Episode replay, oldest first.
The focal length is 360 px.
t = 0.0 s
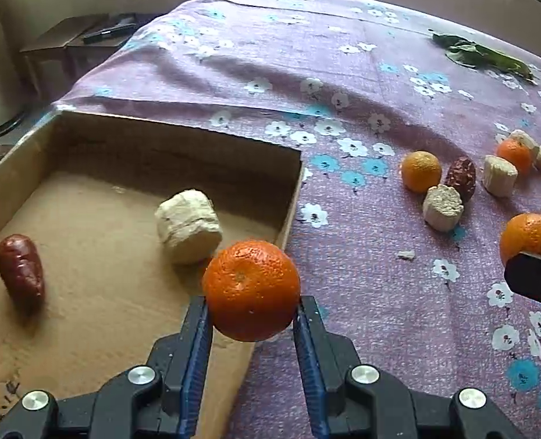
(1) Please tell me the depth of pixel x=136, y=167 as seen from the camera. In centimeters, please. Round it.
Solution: 26 cm.
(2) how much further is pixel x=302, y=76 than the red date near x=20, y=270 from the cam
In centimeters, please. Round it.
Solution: 17 cm.
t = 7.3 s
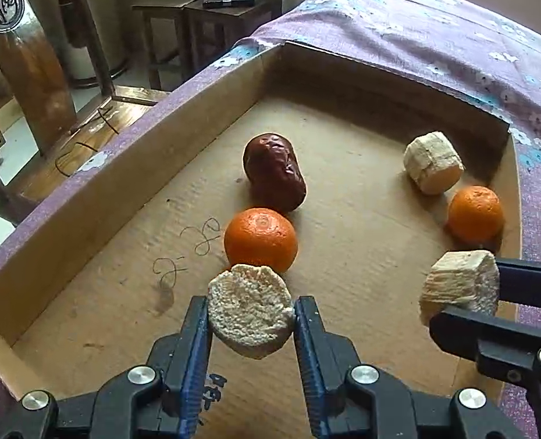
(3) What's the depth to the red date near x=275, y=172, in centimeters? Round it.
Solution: 19 cm.
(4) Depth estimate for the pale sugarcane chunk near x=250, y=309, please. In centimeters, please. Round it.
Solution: 11 cm.
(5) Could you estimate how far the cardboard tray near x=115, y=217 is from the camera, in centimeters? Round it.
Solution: 18 cm.
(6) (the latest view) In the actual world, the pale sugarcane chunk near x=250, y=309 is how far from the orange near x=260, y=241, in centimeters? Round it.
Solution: 5 cm.
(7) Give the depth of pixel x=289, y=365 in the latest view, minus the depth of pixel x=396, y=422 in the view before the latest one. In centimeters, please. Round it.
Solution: 8 cm.
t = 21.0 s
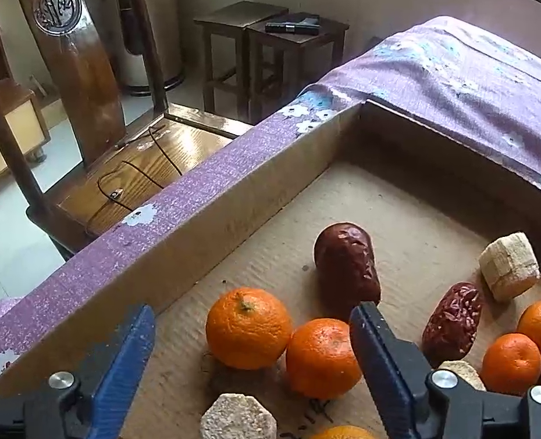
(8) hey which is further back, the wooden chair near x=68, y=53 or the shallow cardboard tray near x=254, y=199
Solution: The wooden chair.
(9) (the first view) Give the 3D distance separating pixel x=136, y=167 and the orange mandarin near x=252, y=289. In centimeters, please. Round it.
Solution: 19 cm.
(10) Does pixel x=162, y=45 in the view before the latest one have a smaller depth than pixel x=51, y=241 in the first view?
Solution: No.
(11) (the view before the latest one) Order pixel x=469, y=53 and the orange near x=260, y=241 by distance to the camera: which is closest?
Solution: The orange near x=260, y=241.
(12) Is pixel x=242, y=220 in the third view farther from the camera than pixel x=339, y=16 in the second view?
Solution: No.
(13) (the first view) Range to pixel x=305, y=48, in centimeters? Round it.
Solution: 42 cm.
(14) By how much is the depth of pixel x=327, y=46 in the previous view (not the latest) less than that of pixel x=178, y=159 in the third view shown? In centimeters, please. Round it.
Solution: 32 cm.
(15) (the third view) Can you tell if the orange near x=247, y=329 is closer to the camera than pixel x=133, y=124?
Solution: Yes.
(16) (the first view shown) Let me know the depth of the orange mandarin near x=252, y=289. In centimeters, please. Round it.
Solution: 11 cm.
